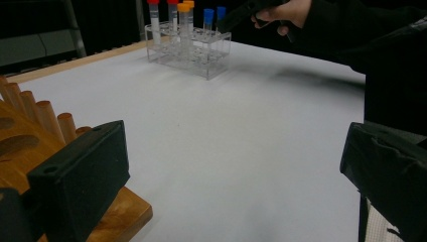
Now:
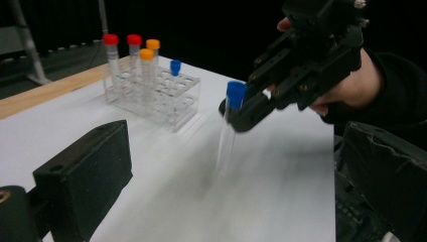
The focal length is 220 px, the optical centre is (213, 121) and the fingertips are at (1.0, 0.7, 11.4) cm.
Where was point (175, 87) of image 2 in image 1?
[208, 38]
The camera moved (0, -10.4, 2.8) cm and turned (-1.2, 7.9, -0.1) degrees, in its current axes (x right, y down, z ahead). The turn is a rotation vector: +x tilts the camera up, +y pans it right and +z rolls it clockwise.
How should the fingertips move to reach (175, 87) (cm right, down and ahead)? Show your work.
In image 1: (208, 38)
Lens distortion: small
Without the rotation = (208, 38) rotated by (1.2, -7.9, 0.1) degrees = (177, 32)
Shift in y = 32 − 87 = -55 px
Pixels from centre = 32 − 121 = -89 px
Depth = (focal length × move down − pixels from centre × move ahead) / shift = (220 × (-10.4) − (-89) × 2.8) / (-55) = (-2288 − (-249.2)) / (-55) = -2038.8 / (-55) = 37.1 cm
Right of the camera = (x − centre x) × depth / focal length = (175 − 213) × 37.1 / 220 = -6.4 cm
Down from the camera = (y − centre y) × depth / focal length = (87 − 121) × 37.1 / 220 = -5.7 cm
Offset = (right, down, depth) − fingertips = (-6.4, -5.7, 37.1) − (1.0, 0.7, 11.4) = (-7.4, -6.4, 25.7) cm
Between the fingers? no
